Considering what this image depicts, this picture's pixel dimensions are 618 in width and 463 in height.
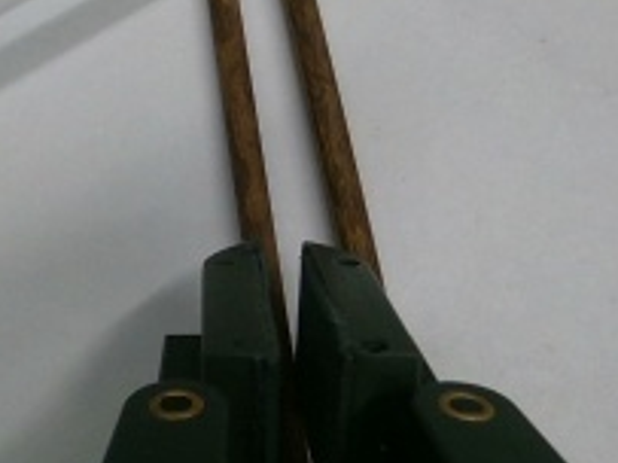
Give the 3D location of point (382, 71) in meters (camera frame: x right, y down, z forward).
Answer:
(0.015, -0.034, 0.147)

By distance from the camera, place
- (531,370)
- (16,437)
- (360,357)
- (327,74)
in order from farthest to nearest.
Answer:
(327,74) > (531,370) > (16,437) > (360,357)

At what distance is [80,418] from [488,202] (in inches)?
3.43

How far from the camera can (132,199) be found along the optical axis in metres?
0.123

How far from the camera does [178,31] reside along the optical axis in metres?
0.143

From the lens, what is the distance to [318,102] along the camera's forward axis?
13.8cm

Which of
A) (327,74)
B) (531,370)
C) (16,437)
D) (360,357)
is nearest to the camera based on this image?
(360,357)

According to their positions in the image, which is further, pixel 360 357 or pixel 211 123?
pixel 211 123

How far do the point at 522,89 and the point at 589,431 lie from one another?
73 millimetres

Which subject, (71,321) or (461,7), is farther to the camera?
(461,7)

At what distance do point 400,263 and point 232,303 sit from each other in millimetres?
51

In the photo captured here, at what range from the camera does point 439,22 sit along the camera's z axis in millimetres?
157

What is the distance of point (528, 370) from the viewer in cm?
12.1

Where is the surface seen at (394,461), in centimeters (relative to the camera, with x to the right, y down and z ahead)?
(0.9, 2.6, 7.5)

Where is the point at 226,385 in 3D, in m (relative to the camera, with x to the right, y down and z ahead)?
(-0.009, 0.017, 0.074)

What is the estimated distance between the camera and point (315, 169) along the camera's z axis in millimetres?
133

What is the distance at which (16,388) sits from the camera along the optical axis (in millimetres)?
103

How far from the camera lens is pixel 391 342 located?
76 mm

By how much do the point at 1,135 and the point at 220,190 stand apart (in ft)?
0.146

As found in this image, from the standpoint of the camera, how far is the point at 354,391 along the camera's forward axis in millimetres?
75

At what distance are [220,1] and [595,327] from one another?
3.97 inches

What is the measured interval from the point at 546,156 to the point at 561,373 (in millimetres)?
46

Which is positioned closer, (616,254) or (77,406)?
(77,406)
